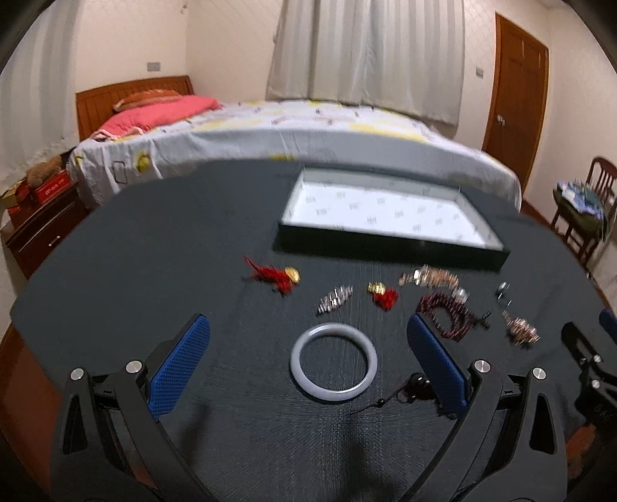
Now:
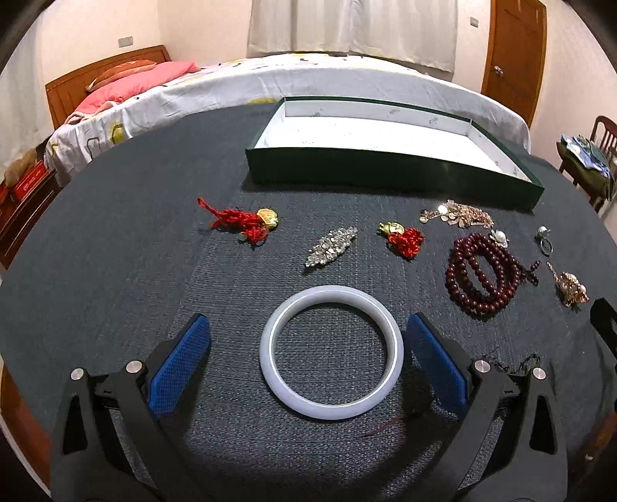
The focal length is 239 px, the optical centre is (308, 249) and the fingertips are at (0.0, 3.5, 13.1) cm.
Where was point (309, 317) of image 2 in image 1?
[319, 342]
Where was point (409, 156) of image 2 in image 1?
[396, 237]
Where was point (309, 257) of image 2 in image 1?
[320, 305]
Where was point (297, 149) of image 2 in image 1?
[317, 229]
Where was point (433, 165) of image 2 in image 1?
[413, 243]
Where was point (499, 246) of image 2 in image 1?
[457, 302]
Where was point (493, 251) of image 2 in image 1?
[451, 305]
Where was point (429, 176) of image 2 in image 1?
[410, 250]
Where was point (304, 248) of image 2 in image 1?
[317, 299]
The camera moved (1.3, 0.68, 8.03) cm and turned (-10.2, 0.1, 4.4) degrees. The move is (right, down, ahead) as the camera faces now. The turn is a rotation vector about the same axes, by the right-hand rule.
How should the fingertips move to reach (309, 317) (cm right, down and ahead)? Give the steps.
Match in image 1: (319, 342)
Lens distortion: too large to triangulate
Estimated depth ≈ 12.4 cm
Right of the camera = (x - centre x) · depth / focal length = (309 - 308) · 12.4 / 239 = 0.1 cm
Down from the camera = (y - centre y) · depth / focal length = (317 - 249) · 12.4 / 239 = 3.5 cm
From the fingertips = (right, down, depth) - fingertips = (0.1, 3.5, 12.4) - (0.0, 3.5, 13.1) = (0.1, 0.0, -0.7) cm
If I closed now, would that point be between the fingertips? yes
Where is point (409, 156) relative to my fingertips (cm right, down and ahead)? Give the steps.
Match in image 1: (396, 237)
Lens distortion: too large to triangulate
Estimated depth ≈ 17.2 cm
Right of the camera ≈ 8.2 cm
Down from the camera ≈ -7.6 cm
From the fingertips = (right, down, depth) - fingertips = (8.2, -7.6, 17.2) - (0.0, 3.5, 13.1) = (8.2, -11.1, 4.1) cm
If I closed now, would that point be between the fingertips? no
